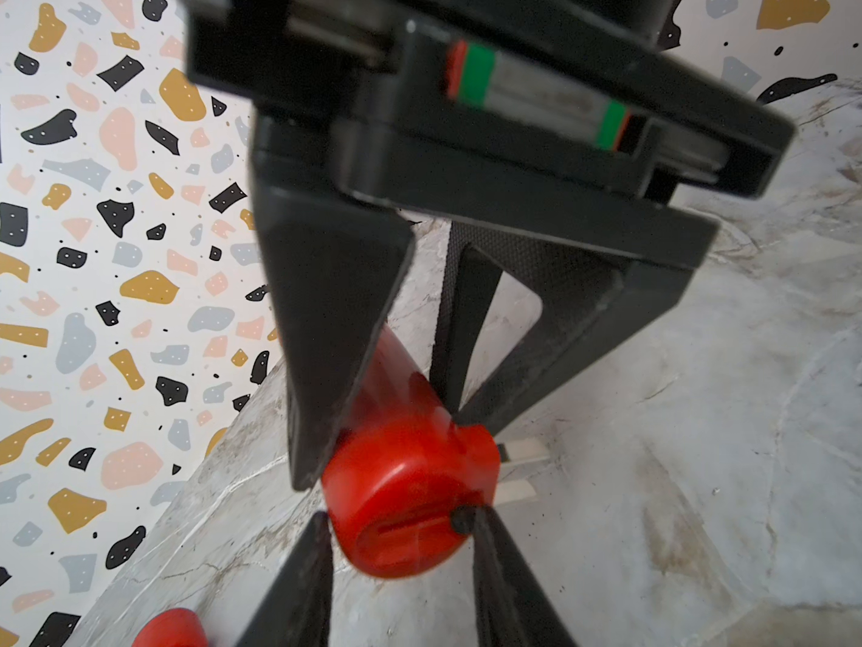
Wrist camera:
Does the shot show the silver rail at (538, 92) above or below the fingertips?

Above

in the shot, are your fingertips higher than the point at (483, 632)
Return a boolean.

True

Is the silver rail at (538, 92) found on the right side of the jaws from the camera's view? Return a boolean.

True

